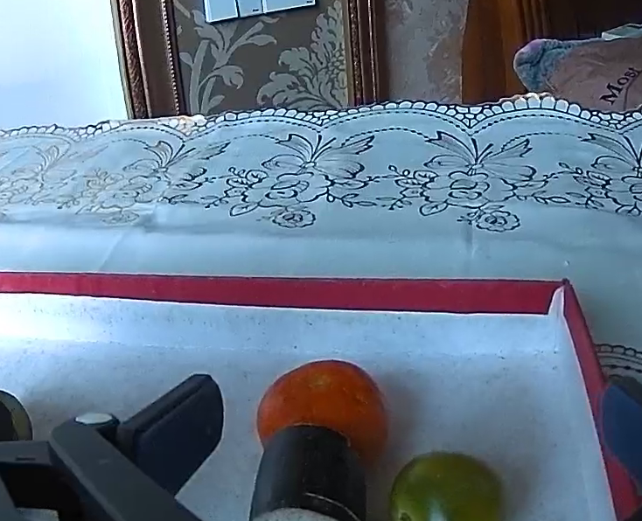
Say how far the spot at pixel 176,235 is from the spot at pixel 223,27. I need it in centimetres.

It comes to 59.5 centimetres.

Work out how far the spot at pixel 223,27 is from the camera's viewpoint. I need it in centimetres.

It's about 90.2 centimetres away.

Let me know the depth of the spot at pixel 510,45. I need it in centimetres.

109.9 centimetres from the camera.

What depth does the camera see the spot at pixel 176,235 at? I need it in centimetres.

That's 40.4 centimetres.

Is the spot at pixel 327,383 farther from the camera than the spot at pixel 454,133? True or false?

False.

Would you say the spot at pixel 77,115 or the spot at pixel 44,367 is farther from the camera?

The spot at pixel 77,115 is further away.

